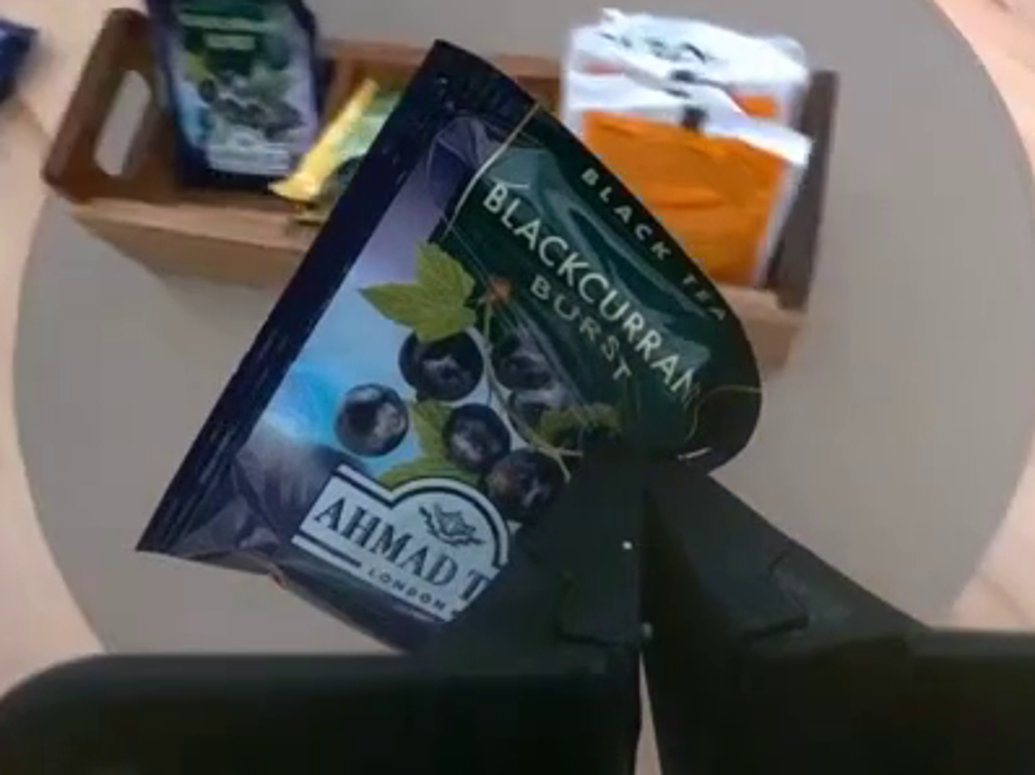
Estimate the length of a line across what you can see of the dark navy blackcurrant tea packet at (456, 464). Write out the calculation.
Physical size ~ 6.9 cm
Edge pixels: (359, 626), (621, 189)
Apparent size = sqrt((621 - 359)**2 + (626 - 189)**2) = 510 px
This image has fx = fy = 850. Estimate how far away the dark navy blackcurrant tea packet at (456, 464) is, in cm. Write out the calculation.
Distance = focal length * physical size / apparent size = 850 * 6.9 / 510 = 11.5 cm
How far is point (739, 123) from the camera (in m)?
0.214
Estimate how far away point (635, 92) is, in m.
0.240
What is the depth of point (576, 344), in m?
0.112
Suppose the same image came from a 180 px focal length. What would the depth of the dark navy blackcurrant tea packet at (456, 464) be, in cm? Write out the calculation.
Distance = focal length * physical size / apparent size = 180 * 6.9 / 510 = 2.4 cm
